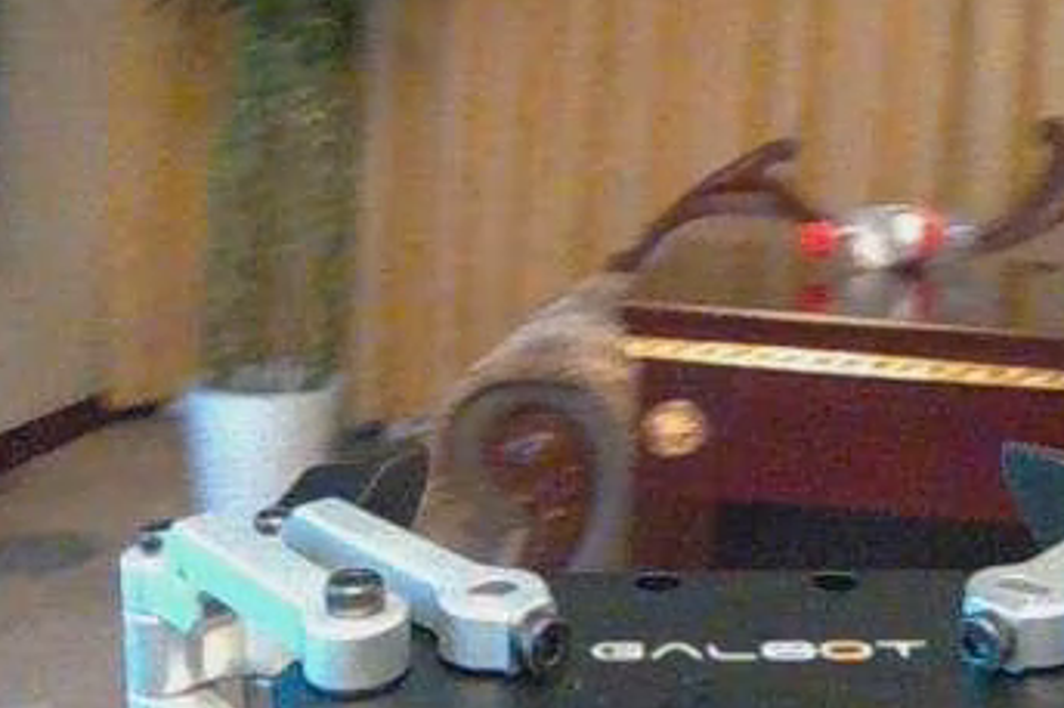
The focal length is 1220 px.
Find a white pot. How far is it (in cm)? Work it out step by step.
Location: (252, 440)
Edges: (187, 453), (332, 444)
Apparent size = sqrt((332 - 187)**2 + (453 - 444)**2) = 145 px
Real size ~ 28.9 cm
Depth = focal length * real size / apparent size = 1220 * 28.9 / 145 = 243.2 cm
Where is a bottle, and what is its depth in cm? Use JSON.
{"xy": [889, 233], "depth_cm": 119.5}
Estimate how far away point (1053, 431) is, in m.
0.924
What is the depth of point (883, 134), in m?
3.034
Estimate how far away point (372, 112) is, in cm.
315.7
